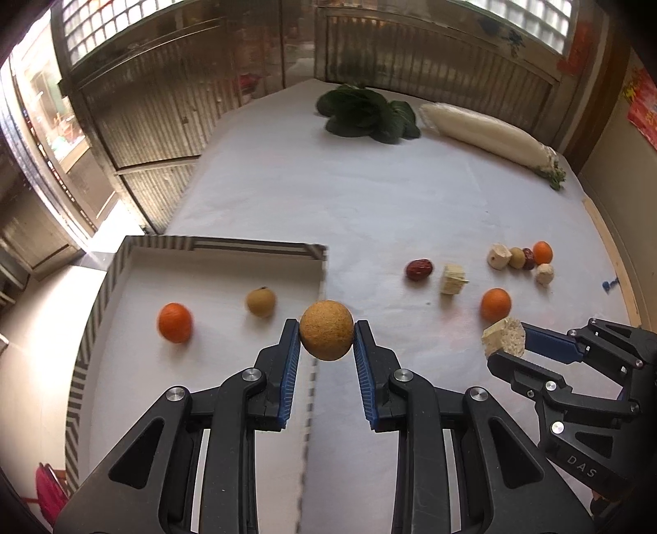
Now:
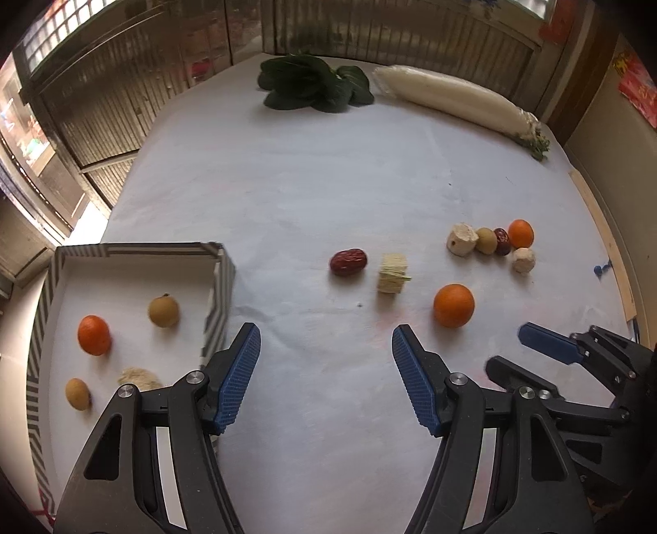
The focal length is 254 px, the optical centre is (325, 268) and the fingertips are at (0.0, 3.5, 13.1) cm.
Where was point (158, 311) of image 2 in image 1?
[257, 302]
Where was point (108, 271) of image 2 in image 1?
[186, 264]
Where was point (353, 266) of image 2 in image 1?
[424, 272]
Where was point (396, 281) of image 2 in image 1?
[458, 284]
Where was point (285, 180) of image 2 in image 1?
[353, 199]
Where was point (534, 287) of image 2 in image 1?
[553, 296]
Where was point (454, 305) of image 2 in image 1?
[497, 304]
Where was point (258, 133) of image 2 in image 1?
[323, 156]
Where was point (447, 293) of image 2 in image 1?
[491, 295]
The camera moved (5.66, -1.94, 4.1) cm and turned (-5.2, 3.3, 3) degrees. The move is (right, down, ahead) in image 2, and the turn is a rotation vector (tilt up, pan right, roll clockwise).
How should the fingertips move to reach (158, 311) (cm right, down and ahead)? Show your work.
Same point in image 1: (257, 302)
Lens distortion: too large to triangulate
Estimated depth ~ 15.0 cm
Right of the camera ~ -11.9 cm
Down from the camera ~ 3.1 cm
From the fingertips = (right, down, depth) - fingertips = (-11.9, 3.1, 15.0) - (0.0, 3.5, 13.1) = (-11.9, -0.4, 1.9) cm
Between the fingers? no
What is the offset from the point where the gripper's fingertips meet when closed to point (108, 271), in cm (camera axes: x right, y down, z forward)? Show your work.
Same point in image 1: (186, 264)
Lens distortion: too large to triangulate
Estimated depth ~ 17.8 cm
Right of the camera ~ -20.9 cm
Down from the camera ~ 0.3 cm
From the fingertips = (right, down, depth) - fingertips = (-20.9, 0.3, 17.8) - (0.0, 3.5, 13.1) = (-20.9, -3.2, 4.7) cm
Between the fingers? no
